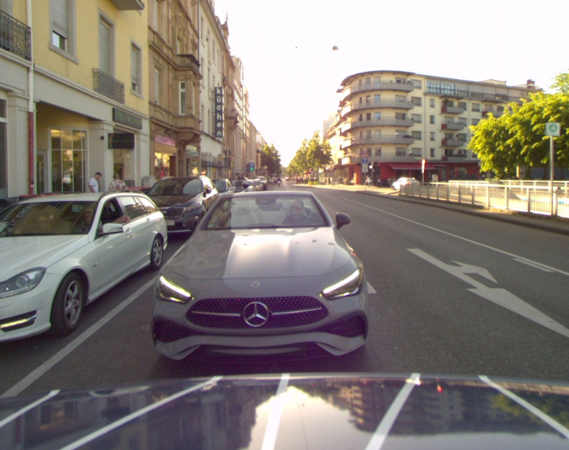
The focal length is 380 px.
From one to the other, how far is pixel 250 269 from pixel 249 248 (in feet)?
1.84

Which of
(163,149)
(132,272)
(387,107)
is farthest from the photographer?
(387,107)

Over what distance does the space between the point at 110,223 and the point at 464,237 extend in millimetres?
8769

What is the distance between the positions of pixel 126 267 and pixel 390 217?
38.4 ft

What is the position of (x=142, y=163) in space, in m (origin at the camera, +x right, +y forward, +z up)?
(-6.73, 18.08, 2.97)

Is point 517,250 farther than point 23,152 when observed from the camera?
No

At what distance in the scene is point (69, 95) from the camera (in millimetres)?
11648

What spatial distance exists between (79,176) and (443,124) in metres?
61.8

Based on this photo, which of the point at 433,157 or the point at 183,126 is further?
the point at 433,157

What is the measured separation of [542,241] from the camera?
1003 cm

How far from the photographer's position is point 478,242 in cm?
960

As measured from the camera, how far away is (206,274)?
11.1 ft

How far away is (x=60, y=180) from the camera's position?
13390mm

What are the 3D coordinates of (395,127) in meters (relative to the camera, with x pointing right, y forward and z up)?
(17.63, 59.87, 15.59)

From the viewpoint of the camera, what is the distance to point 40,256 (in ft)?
14.0

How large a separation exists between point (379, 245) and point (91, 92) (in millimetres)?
11036

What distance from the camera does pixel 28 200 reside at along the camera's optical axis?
9853 mm

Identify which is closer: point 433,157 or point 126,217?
point 126,217

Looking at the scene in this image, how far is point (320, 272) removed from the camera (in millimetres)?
3362

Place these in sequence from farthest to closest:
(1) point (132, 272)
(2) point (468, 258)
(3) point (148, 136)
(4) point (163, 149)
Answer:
(4) point (163, 149) → (3) point (148, 136) → (2) point (468, 258) → (1) point (132, 272)

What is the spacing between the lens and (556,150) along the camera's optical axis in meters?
26.9

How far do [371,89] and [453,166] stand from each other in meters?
21.0

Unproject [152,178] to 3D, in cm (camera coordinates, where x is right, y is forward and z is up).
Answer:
(-628, 1817, 223)
